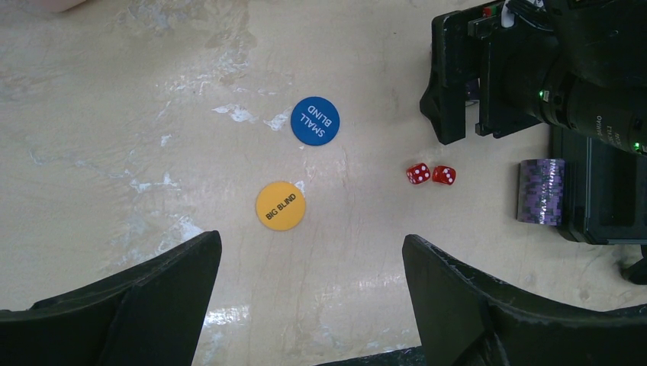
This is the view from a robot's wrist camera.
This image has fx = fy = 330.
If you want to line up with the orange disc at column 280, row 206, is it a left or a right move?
Left

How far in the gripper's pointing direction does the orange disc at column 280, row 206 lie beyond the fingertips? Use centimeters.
12.0 centimeters

